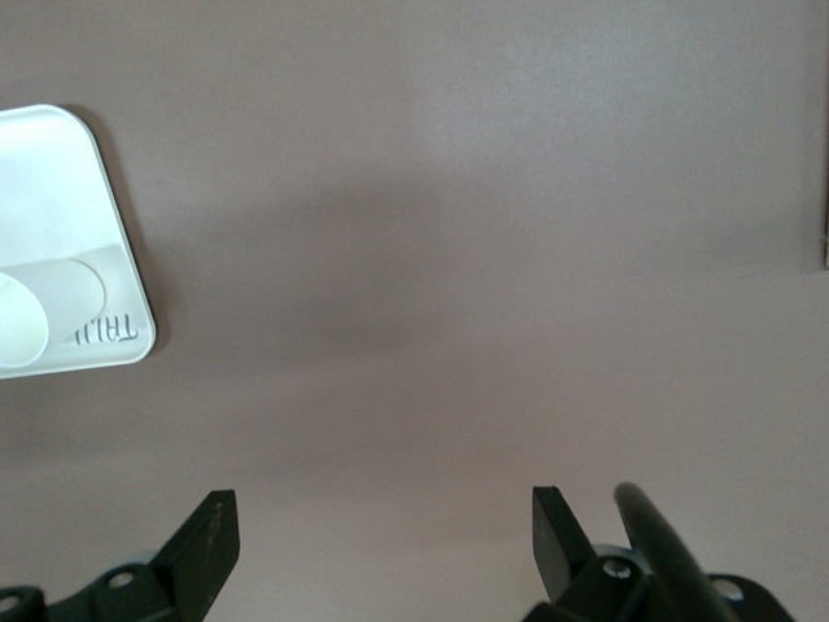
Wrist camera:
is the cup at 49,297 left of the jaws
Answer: yep
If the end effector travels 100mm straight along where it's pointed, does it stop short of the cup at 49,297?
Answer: yep
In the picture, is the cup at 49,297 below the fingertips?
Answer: nope
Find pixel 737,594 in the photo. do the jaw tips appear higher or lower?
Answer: higher
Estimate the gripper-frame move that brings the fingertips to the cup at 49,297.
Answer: left: 265mm, up: 47mm, forward: 221mm
